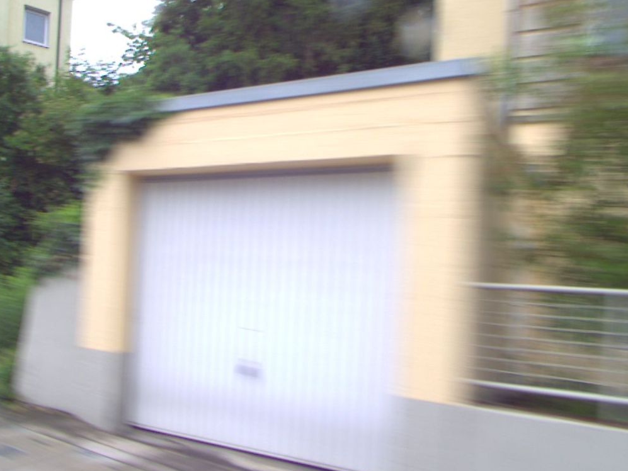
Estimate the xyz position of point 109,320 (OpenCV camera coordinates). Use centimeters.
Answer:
(-167, 66, 492)

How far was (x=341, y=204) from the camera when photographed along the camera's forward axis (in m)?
4.36

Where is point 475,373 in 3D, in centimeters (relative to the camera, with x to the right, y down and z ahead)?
(102, 85, 403)

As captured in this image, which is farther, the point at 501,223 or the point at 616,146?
the point at 501,223

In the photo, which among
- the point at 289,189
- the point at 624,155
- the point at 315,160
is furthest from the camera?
the point at 289,189

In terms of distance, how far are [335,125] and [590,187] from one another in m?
1.61

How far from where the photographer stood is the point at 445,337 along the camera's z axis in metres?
3.76

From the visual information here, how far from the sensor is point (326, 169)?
4.41 metres

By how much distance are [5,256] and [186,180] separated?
35.9 ft

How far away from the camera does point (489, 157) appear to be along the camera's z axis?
4.06 m

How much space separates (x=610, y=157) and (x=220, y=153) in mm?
2550

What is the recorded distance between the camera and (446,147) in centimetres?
387

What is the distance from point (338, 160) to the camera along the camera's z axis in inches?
164

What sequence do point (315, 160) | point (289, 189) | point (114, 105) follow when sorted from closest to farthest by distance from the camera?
1. point (315, 160)
2. point (289, 189)
3. point (114, 105)

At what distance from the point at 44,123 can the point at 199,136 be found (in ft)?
39.6

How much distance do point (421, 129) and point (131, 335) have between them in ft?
9.30

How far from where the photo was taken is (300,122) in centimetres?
431

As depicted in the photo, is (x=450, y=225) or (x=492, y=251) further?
(x=492, y=251)

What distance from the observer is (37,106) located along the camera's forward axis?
15656mm

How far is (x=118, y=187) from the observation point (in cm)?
501

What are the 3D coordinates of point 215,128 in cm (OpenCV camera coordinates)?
(-74, -76, 462)

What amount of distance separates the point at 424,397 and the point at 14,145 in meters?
14.0

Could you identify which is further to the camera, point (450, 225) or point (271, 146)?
point (271, 146)
